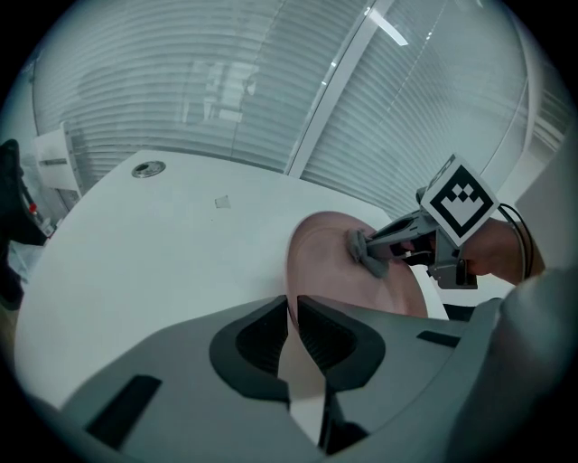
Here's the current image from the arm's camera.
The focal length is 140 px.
Estimate how far the round pink plate at pixel (330,270) lies from the plain white table at pixel (163,262) in the physical scene.
(A) 0.182 m
(B) 0.276 m
(C) 0.080 m
(D) 0.120 m
(A)
the depth at the spot at (181,240)?
(A) 0.085 m
(B) 0.056 m
(C) 0.127 m
(C)
For this image, determine the depth of the round pink plate at pixel (330,270).
(A) 0.341 m
(B) 0.159 m
(C) 0.074 m
(B)
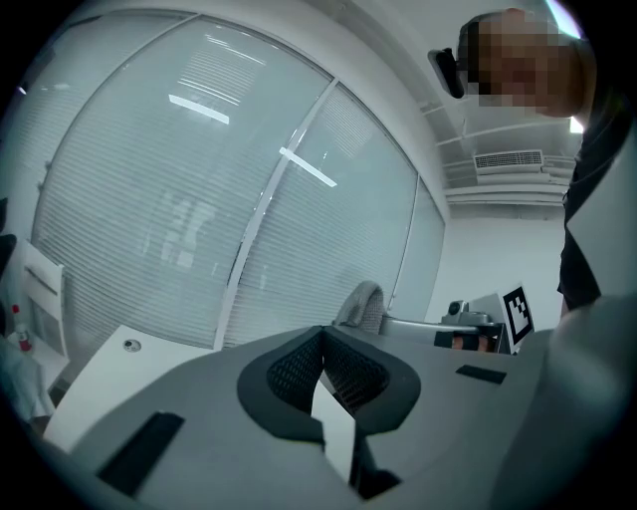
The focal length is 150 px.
Estimate how far the spot at (242,161) lies from the cloth at pixel (359,304) in the physical scene.
(A) 0.604 m
(B) 1.258 m
(A)
the depth at the cloth at pixel (359,304)?
(A) 0.060 m
(B) 0.118 m
(C) 0.233 m
(B)
For this image, determine the depth of the spot at (242,161).
(A) 0.465 m
(B) 1.826 m
(C) 0.921 m
(A)
